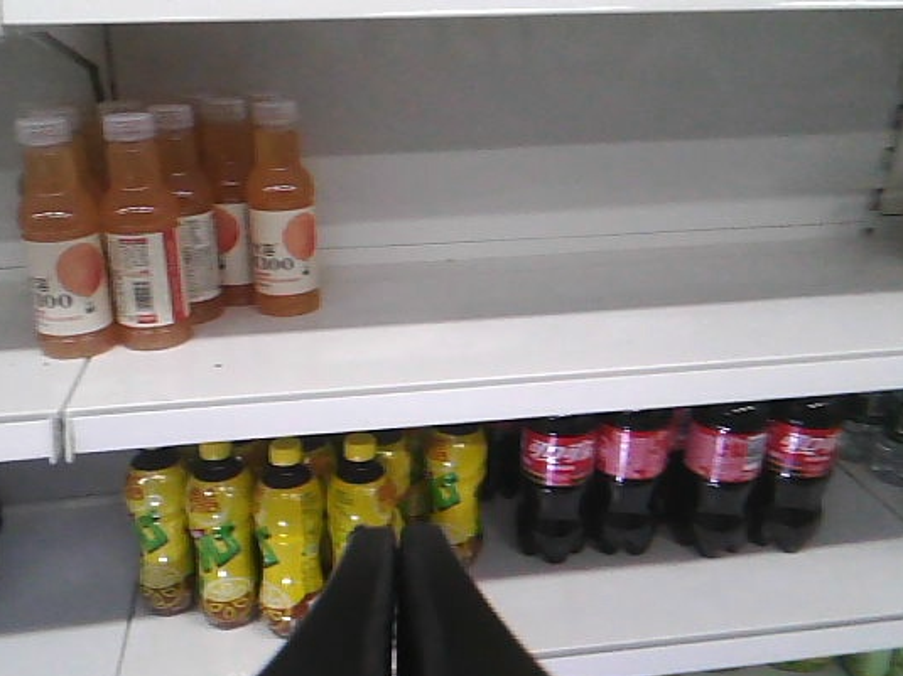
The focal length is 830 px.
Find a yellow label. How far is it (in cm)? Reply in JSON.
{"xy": [286, 513], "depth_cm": 76.4}
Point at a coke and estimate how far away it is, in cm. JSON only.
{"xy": [556, 442], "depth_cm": 85.7}
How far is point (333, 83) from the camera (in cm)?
88.2
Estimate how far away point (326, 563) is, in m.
0.83
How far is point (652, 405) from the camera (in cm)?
68.7
